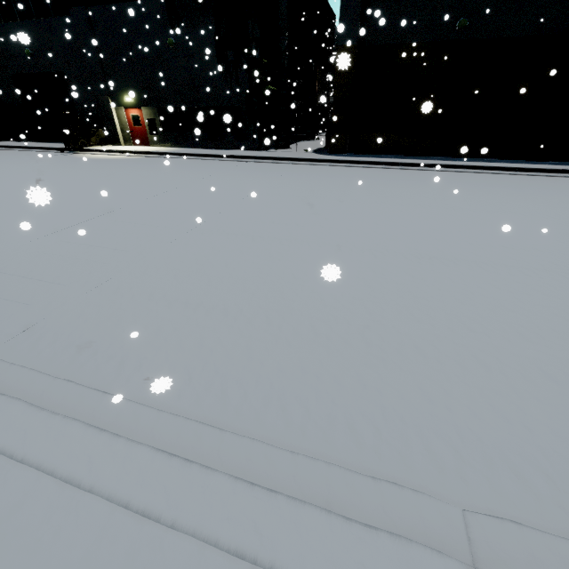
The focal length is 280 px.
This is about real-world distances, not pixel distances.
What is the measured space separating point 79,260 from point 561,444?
285 inches

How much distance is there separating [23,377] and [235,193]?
811 cm

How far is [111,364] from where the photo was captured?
126 inches

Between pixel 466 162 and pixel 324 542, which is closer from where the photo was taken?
pixel 324 542

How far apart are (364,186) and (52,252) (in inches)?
383

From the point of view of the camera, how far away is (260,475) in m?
2.16

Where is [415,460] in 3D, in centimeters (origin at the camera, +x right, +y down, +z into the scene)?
(107, 144, 232)

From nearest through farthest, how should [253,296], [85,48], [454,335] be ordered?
[454,335]
[253,296]
[85,48]

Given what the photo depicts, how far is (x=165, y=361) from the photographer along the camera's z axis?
324 centimetres

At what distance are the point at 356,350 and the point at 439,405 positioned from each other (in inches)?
38.6

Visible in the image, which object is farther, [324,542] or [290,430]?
[290,430]

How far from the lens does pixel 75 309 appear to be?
410cm

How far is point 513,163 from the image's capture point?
13.8m

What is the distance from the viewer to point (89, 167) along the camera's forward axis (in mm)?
14398

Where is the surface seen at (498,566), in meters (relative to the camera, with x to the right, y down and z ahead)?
(1.30, 1.71, 1.73)

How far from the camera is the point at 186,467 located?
2.02 metres

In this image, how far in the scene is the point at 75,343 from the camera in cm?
349

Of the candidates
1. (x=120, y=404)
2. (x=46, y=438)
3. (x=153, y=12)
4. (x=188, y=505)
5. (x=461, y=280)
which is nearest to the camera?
(x=188, y=505)

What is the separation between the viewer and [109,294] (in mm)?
4430

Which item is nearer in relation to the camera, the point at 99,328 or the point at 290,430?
the point at 290,430

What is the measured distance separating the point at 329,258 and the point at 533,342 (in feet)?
10.6

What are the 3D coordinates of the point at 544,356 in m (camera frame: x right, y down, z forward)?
(3.01, 0.84, 3.30)

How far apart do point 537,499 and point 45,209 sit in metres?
11.4
